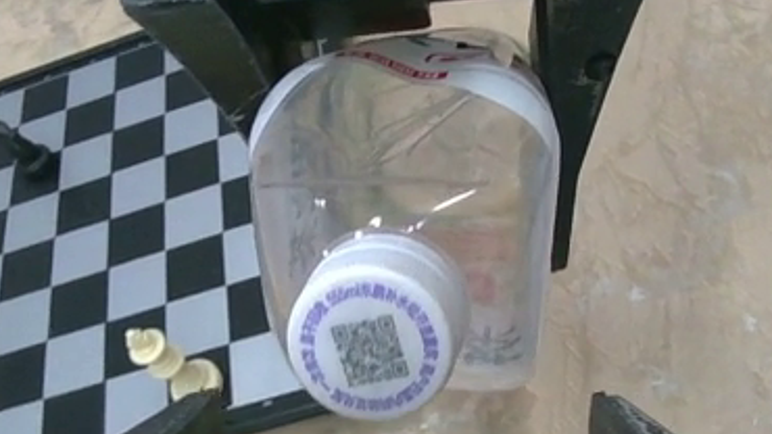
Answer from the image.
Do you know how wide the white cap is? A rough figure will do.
3 centimetres.
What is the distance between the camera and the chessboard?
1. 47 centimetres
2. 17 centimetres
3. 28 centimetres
1
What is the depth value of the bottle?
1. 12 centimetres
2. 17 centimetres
2
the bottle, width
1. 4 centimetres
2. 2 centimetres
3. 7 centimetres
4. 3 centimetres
3
